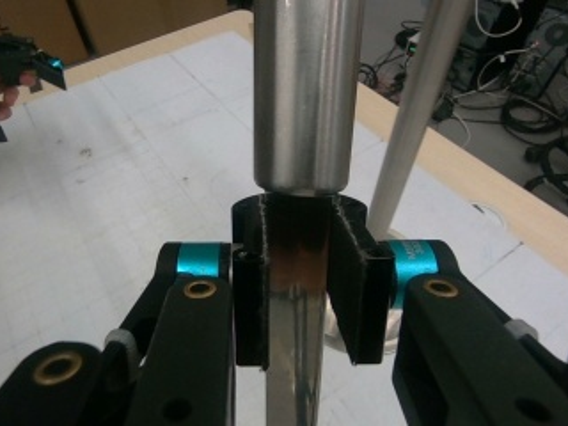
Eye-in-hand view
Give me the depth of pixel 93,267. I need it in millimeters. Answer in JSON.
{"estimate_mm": 395}
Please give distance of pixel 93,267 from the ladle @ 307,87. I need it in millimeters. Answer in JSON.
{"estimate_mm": 387}
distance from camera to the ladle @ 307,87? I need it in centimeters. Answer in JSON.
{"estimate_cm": 7.9}
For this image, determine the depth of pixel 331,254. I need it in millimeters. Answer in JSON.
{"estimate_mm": 93}
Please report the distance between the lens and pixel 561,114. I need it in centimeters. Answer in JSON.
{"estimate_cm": 152.4}
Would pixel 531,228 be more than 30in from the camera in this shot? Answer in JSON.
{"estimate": false}
